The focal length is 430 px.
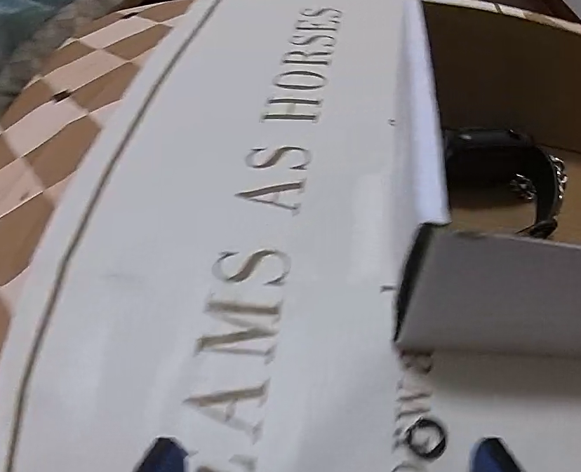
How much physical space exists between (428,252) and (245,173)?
4.75 inches

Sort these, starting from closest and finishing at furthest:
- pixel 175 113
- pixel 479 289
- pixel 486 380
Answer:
pixel 479 289 < pixel 486 380 < pixel 175 113

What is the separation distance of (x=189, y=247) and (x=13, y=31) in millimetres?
332

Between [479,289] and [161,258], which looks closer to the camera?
[479,289]

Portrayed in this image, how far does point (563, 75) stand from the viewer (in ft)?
0.520

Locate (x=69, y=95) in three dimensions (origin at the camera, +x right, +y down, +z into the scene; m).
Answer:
(-0.156, -0.107, 0.267)

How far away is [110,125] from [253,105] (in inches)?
3.34

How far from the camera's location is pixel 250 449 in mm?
125

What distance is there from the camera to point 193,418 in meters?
0.133

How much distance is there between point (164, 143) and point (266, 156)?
5.8 cm

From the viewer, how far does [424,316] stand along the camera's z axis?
0.118 m

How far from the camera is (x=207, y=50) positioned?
27.0cm

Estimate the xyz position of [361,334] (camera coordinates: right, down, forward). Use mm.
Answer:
(24, 34, 145)

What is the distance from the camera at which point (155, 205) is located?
191 mm

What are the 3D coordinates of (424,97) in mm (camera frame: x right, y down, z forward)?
(35, -38, 108)

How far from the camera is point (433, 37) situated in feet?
0.534

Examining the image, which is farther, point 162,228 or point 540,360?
point 162,228

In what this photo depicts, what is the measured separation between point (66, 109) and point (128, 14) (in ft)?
0.479

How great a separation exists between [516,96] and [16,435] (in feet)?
0.856

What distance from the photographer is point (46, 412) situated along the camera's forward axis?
0.454 ft

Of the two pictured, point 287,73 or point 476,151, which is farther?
point 287,73

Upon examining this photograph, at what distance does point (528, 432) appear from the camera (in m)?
0.118

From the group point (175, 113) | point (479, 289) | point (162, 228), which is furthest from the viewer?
point (175, 113)
